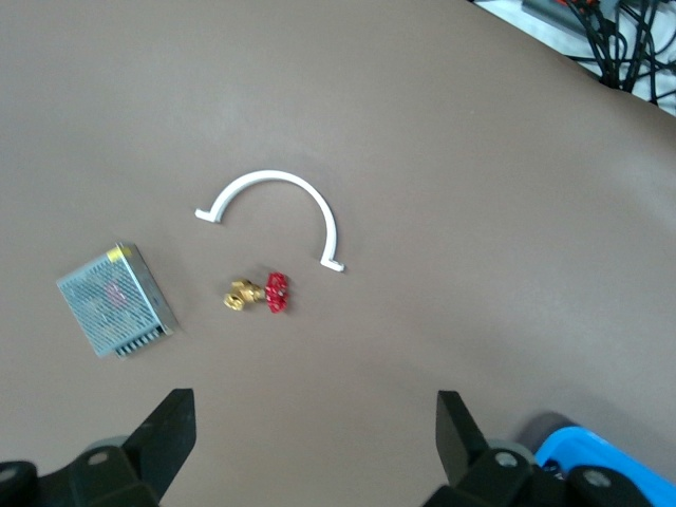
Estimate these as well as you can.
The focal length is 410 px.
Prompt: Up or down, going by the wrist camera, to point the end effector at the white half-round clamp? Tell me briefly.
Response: Move the hand up.

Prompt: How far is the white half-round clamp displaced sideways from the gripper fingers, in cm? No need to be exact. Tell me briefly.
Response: 9 cm to the left to line up with the white half-round clamp.

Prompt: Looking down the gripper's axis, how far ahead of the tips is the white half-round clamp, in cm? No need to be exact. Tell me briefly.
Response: The white half-round clamp: 37 cm.

